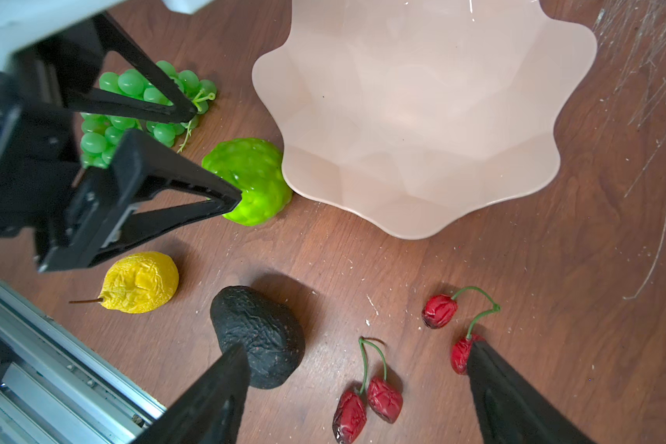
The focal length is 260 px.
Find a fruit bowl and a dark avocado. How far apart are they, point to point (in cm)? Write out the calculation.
Fruit bowl: at (416, 85), depth ≈ 26.3 cm
Dark avocado: at (255, 322), depth ≈ 20.7 cm
Offset across the image ≈ 24.4 cm
Depth offset = 26.3 - 20.7 = 5.6 cm
Total distance = sqrt(offset across the image^2 + depth offset^2) = sqrt(24.4^2 + 5.6^2) = 25.0 cm
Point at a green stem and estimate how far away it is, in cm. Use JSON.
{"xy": [457, 294], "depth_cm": 21.5}
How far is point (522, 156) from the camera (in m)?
0.20
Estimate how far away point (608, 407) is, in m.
0.21
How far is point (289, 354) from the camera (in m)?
0.20
